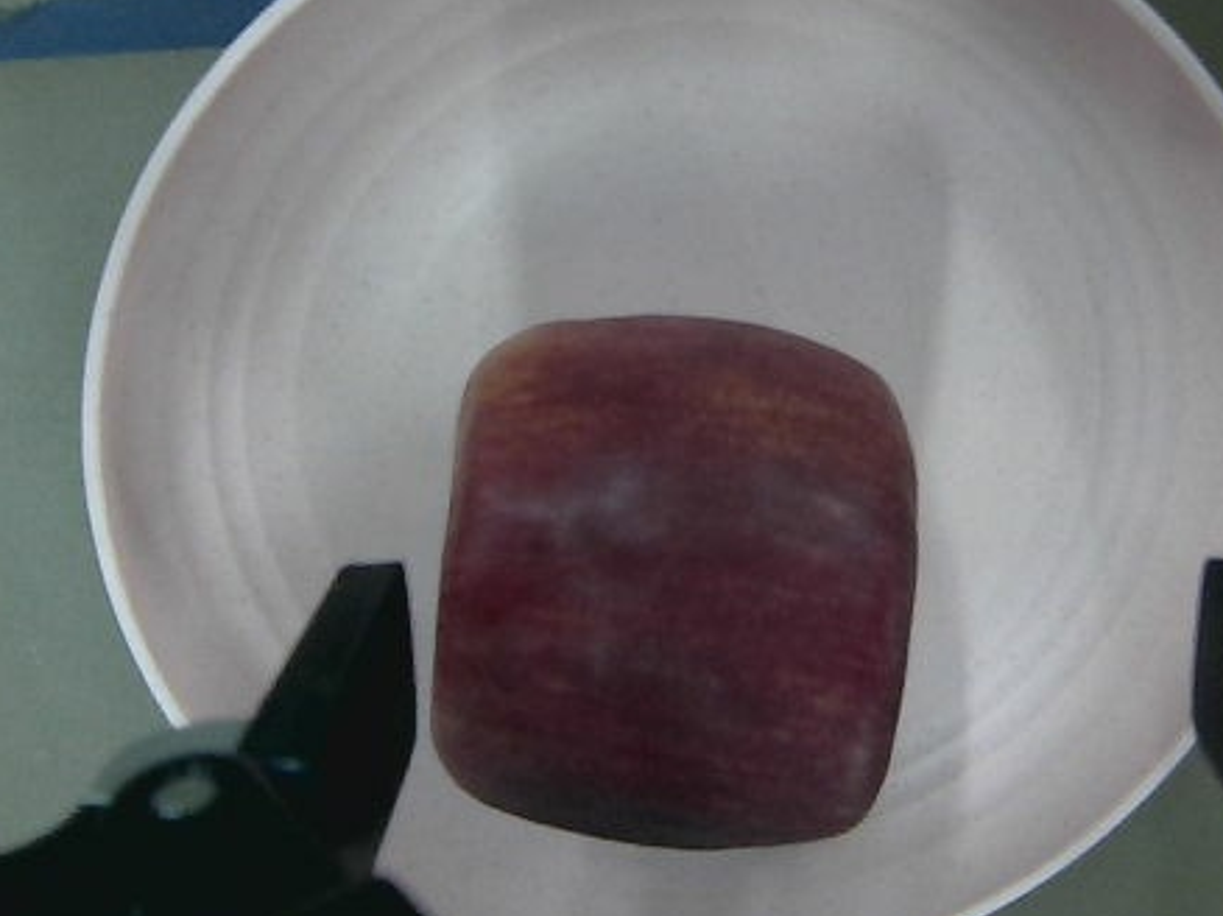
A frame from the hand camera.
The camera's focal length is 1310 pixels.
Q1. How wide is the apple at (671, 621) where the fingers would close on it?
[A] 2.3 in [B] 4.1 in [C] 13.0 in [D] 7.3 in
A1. [A] 2.3 in

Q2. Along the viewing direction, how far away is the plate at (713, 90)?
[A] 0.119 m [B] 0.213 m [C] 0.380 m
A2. [B] 0.213 m

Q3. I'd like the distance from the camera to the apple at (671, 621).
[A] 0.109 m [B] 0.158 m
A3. [B] 0.158 m

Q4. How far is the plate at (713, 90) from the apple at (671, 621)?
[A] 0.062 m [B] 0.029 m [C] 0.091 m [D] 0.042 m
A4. [C] 0.091 m

